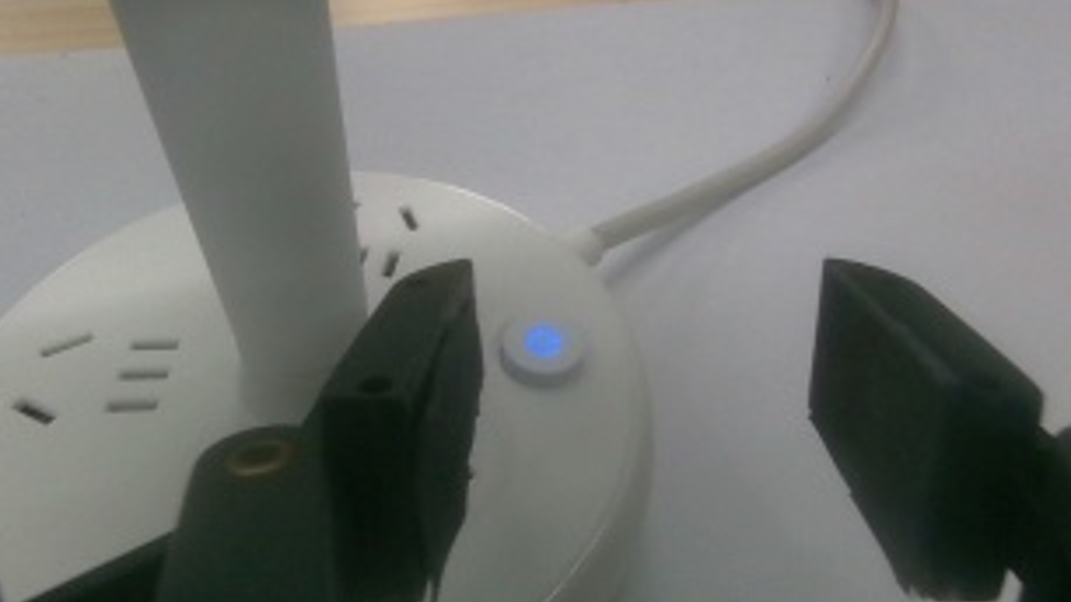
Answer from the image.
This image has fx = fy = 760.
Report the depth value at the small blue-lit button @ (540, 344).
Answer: 13.7 centimeters
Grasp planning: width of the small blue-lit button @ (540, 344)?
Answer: 1.4 centimeters
